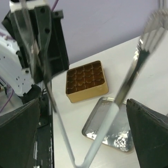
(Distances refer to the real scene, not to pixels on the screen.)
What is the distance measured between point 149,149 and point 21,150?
8.6 centimetres

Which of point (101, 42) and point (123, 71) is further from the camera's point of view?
point (101, 42)

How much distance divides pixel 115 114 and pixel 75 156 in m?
0.34

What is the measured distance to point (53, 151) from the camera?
1.788 ft

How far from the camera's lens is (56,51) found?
229mm

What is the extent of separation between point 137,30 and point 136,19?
0.221ft

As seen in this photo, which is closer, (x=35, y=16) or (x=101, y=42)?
(x=35, y=16)

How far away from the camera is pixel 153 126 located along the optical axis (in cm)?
9.0

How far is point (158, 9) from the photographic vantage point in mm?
831

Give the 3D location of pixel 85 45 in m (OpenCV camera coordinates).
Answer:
(0.007, -0.225, 0.891)

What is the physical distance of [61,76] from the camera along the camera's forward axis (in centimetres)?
85.8

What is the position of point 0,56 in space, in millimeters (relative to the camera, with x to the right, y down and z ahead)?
(-282, -92, 509)

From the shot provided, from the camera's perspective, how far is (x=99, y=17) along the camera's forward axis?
0.81 m

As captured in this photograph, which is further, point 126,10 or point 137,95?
point 126,10

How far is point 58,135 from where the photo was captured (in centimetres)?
58.3

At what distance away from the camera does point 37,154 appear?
55.1 cm

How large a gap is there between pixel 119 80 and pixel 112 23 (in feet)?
1.17
